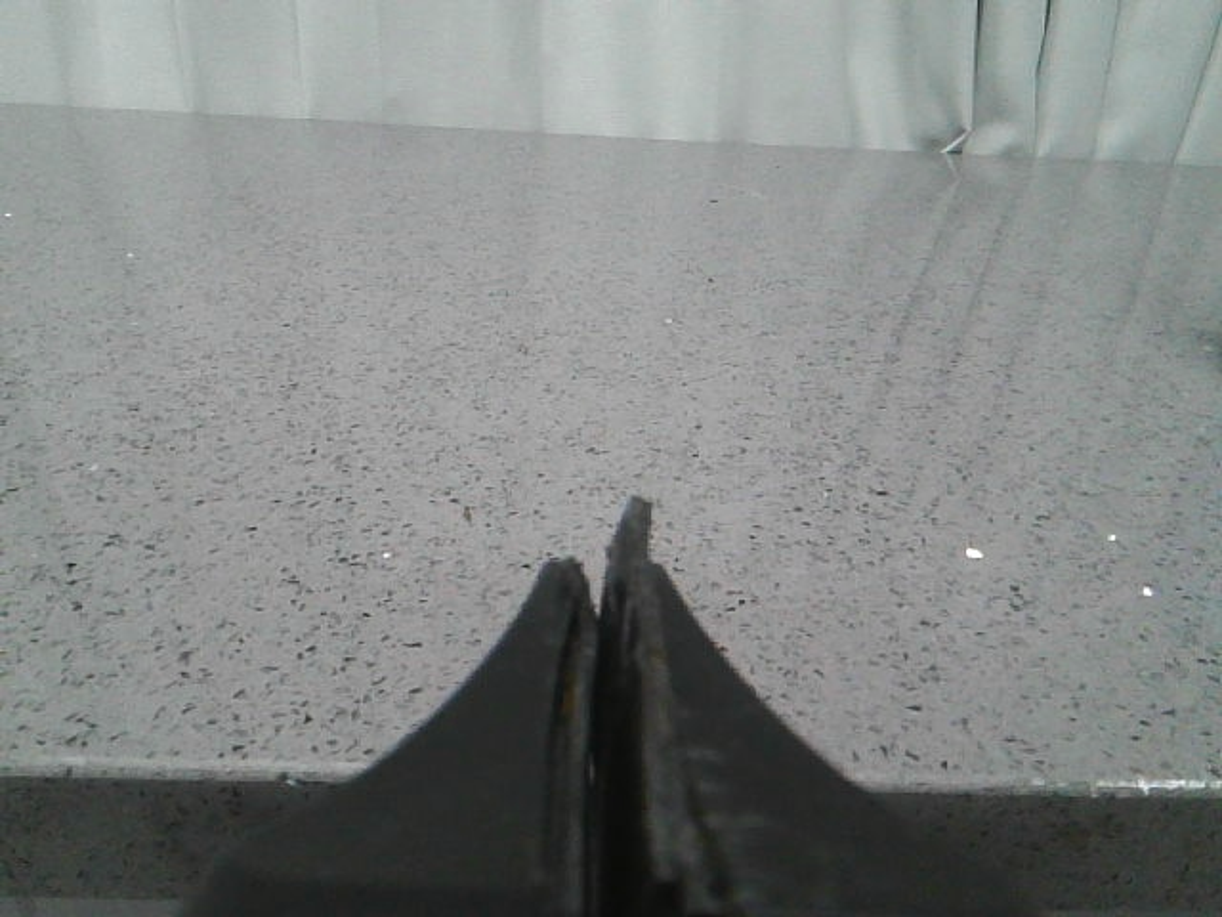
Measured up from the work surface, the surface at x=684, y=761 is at 3.7 inches.
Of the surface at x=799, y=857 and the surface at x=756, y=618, the surface at x=799, y=857 is higher.
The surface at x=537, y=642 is 3.4 inches above the work surface.
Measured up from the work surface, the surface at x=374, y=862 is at 3.9 inches.
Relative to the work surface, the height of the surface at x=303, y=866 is 3.9 inches.
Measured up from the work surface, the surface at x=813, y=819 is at 3.8 inches.
